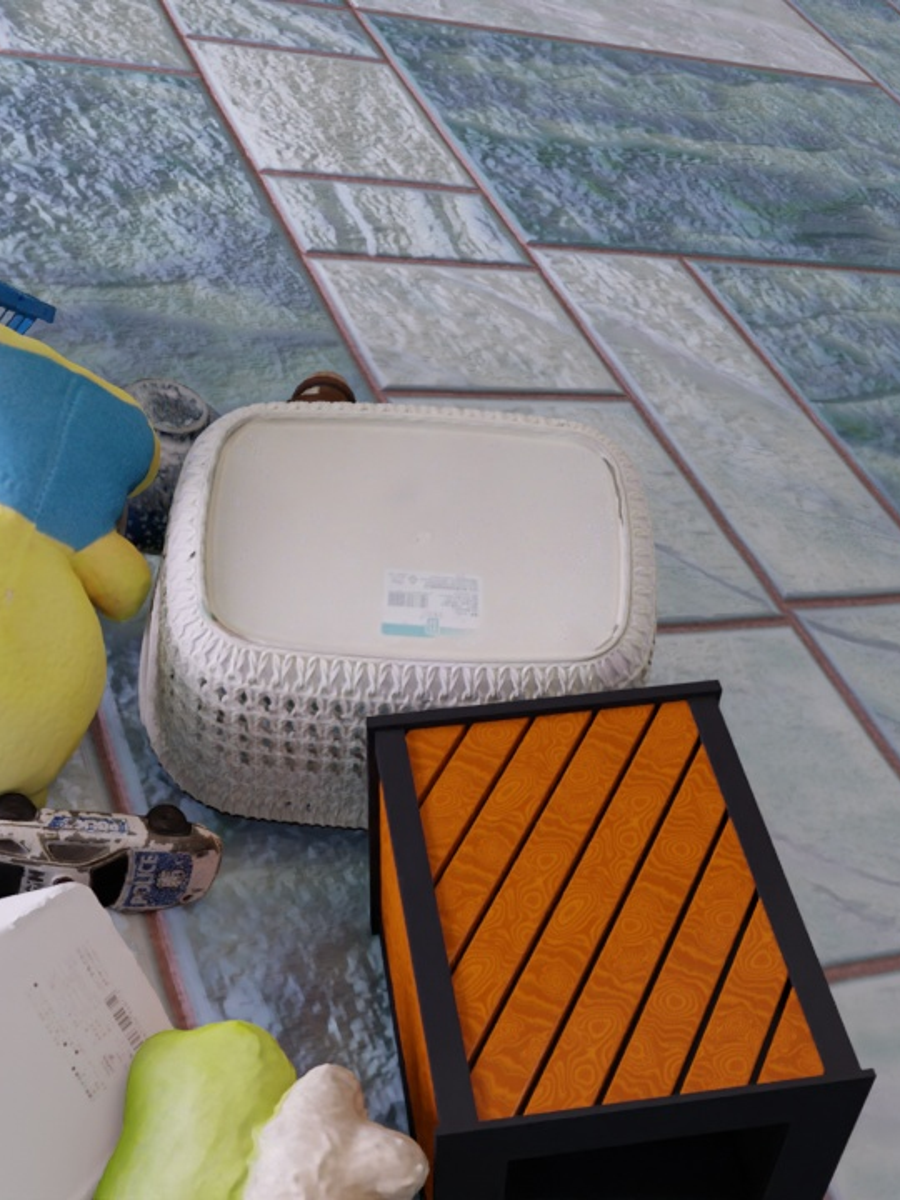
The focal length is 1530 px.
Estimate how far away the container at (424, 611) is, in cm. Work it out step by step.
Edges: (144, 630), (656, 627)
Real size ≈ 23.4 cm
Size in pixels = sqrt((656 - 144)^2 + (630 - 627)^2) = 512 px
Distance from the camera = focal length * real size / size in pixels = 1530 * 23.4 / 512 = 69.9 cm
